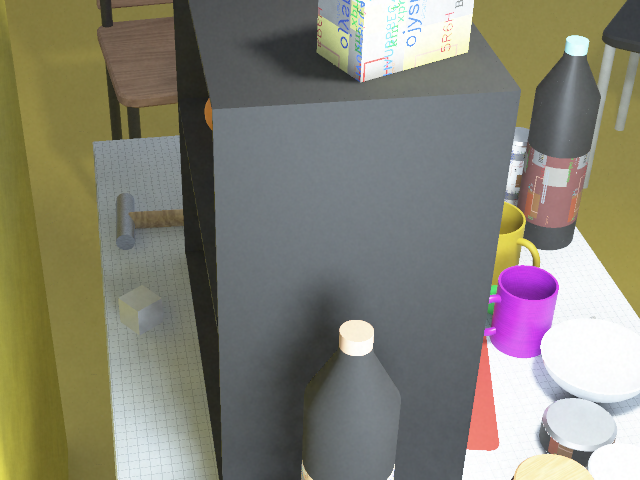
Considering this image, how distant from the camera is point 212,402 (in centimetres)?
131.1

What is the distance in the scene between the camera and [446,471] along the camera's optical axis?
3.941ft

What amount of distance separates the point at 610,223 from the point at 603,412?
172.8cm

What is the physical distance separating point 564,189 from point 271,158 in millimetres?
719

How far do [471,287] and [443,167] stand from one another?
0.14m

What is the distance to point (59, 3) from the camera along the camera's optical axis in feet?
13.11

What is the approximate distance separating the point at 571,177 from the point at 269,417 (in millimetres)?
642

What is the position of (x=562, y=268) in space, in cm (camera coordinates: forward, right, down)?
(156.5, 34.5, 4.1)

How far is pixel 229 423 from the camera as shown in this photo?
110.0cm

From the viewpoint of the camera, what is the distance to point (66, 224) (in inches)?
111.99

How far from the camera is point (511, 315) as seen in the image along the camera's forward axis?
1.37 metres

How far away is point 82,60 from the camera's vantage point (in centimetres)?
362.3

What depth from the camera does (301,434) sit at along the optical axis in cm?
112.7

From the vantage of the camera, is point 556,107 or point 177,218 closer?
point 556,107

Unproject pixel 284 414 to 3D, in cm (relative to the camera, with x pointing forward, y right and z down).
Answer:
(110.7, -3.6, 17.5)

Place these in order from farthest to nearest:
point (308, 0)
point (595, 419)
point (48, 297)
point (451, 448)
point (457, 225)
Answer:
point (48, 297)
point (595, 419)
point (451, 448)
point (308, 0)
point (457, 225)

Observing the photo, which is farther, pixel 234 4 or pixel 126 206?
pixel 126 206

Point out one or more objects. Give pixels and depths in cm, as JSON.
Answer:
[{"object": "mug", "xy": [519, 316], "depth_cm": 136.6}, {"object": "can", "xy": [576, 429], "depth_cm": 125.1}]
